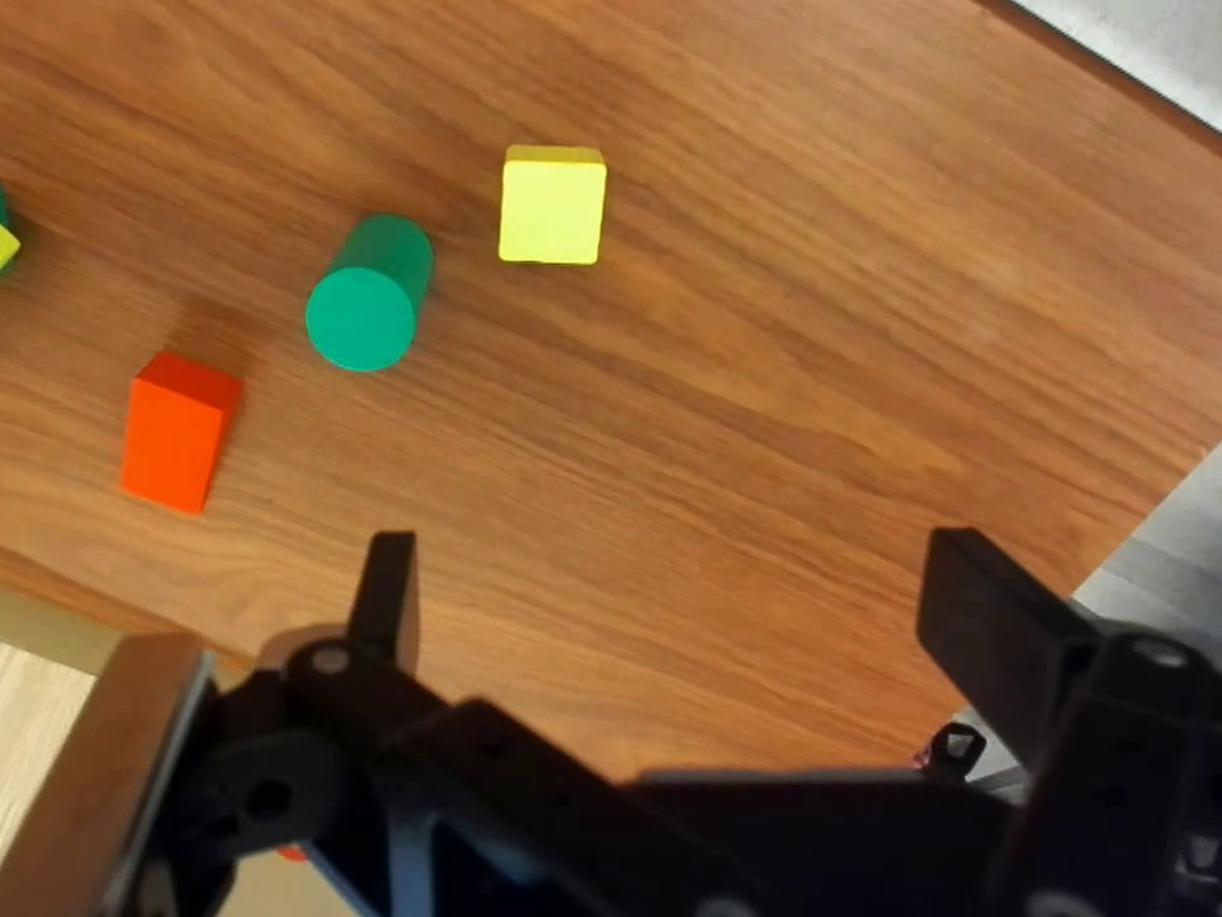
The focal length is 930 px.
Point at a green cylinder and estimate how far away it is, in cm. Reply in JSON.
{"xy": [367, 297], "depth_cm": 24.3}
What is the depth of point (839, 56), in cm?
27.3
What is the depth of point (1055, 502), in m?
0.34
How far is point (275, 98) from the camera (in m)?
0.28
